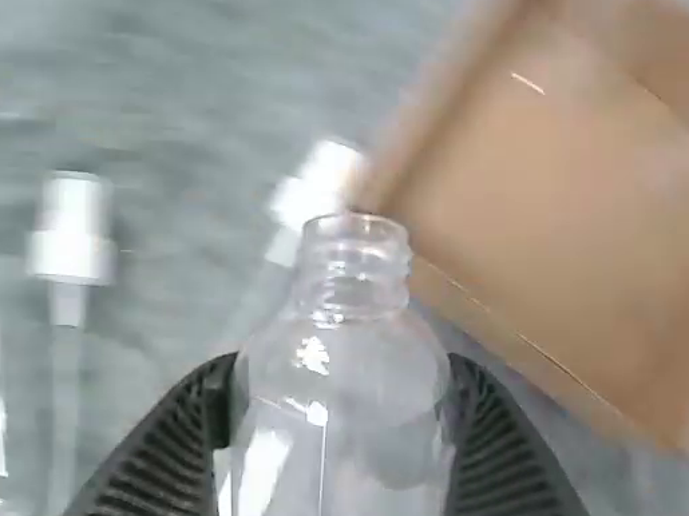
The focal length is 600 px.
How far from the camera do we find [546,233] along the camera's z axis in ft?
1.101

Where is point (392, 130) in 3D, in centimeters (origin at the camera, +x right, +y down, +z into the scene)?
(2.6, -6.8, 32.3)

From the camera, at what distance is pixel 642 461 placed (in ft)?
0.974

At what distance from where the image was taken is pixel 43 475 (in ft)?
0.863

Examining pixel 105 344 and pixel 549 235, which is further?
pixel 549 235

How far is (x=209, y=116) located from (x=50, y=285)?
10.9 cm

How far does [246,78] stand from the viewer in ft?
1.029

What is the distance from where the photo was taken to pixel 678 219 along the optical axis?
0.347 metres

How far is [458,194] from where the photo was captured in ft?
1.094

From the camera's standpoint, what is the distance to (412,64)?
1.086 ft

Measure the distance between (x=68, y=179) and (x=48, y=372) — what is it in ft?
0.286

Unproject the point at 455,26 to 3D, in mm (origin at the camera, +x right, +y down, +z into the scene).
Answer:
(62, -129, 339)

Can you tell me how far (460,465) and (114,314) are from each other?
8.54 inches

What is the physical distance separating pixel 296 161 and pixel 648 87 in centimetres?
21.8

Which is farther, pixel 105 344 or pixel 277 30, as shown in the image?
pixel 277 30

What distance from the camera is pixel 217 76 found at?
12.24 inches

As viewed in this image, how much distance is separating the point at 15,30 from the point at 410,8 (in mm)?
198

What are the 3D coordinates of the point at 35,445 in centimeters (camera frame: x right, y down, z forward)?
(-13.3, 8.1, 26.5)

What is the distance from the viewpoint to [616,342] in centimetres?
32.9

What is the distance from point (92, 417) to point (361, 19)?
240 mm
